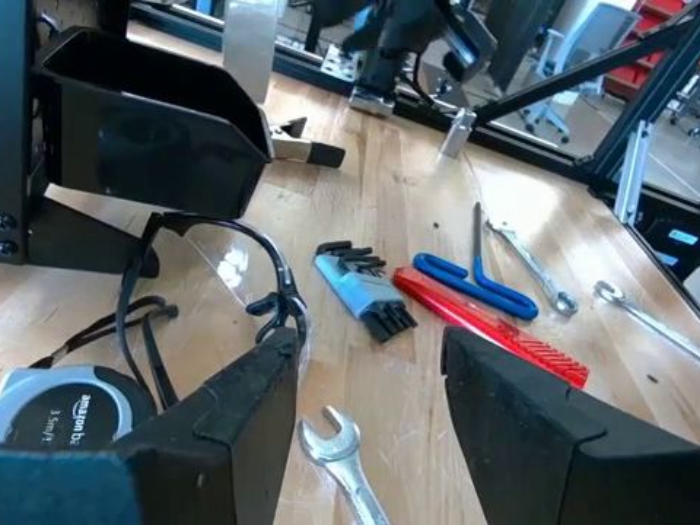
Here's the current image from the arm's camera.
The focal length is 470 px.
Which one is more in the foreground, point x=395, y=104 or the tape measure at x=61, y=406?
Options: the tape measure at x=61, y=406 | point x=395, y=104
the tape measure at x=61, y=406
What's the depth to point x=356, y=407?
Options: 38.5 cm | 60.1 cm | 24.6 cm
24.6 cm
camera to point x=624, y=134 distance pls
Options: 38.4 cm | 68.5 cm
68.5 cm
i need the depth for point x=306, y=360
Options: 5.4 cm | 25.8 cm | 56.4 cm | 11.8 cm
25.8 cm
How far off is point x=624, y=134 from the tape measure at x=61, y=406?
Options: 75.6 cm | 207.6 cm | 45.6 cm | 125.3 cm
75.6 cm
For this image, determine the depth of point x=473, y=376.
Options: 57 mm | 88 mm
88 mm
